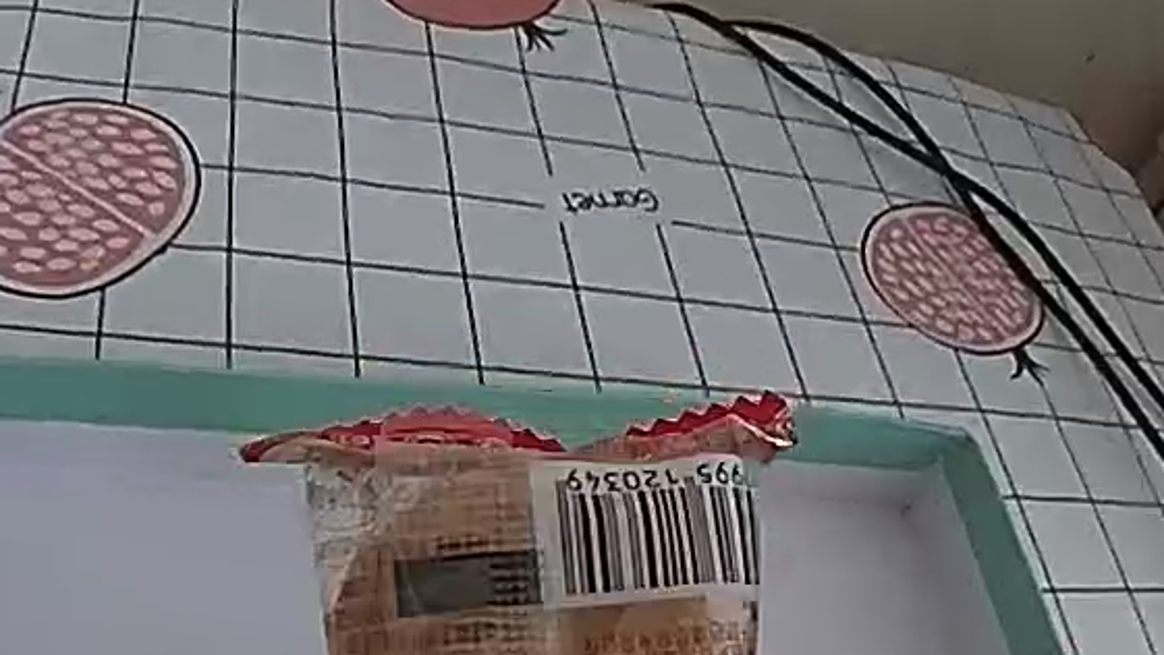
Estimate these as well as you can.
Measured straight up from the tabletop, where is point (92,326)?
0.0 inches
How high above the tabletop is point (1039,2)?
0.7 inches
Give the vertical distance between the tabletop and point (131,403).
0.9 inches
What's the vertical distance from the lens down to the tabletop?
8.4 inches
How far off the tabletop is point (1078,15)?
0.7 inches
